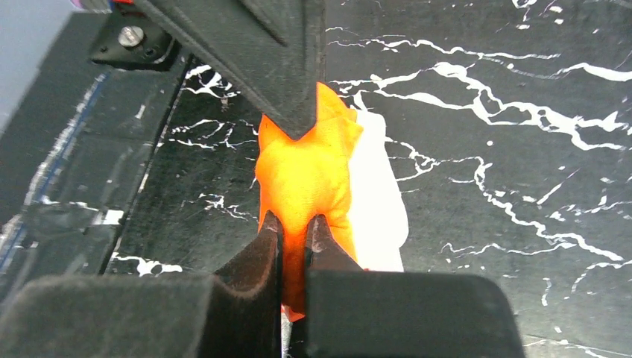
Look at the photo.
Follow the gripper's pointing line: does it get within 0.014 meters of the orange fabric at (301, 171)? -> nope
